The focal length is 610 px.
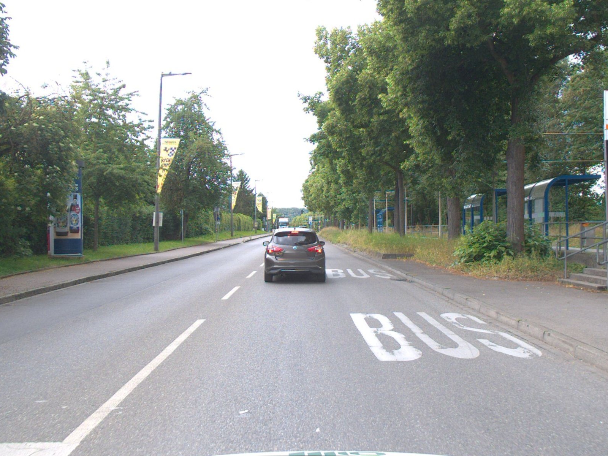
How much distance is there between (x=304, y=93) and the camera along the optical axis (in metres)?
31.1

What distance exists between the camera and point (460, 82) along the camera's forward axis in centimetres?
1839

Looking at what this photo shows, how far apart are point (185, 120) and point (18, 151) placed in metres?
35.5

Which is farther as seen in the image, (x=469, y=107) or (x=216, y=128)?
(x=216, y=128)

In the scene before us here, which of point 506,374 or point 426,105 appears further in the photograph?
point 426,105

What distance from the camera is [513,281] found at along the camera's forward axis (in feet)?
52.3

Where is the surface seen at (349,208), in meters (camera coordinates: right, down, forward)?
(4.84, -1.97, 66.06)

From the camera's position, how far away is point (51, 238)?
30.7m

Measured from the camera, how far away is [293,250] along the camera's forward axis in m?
16.8

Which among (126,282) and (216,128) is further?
(216,128)

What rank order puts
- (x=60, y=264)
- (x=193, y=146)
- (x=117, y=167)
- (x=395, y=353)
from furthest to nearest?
(x=193, y=146) > (x=117, y=167) > (x=60, y=264) > (x=395, y=353)

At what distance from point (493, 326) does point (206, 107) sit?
52.7 meters

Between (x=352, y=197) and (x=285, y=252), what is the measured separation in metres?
41.8

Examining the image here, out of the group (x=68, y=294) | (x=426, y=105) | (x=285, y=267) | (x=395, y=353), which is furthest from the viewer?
(x=426, y=105)

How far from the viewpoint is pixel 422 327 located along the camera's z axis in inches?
375

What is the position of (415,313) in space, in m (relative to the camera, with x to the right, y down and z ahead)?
(2.01, 1.47, 11.04)

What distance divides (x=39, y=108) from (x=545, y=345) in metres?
19.9

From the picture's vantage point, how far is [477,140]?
19.4 metres

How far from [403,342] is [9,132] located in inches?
715

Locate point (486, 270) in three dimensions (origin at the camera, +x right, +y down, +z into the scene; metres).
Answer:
(5.38, 1.19, 18.03)

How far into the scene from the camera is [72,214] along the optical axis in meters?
25.6

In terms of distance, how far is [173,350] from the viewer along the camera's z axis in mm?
7871

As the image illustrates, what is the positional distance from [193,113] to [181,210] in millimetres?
8795
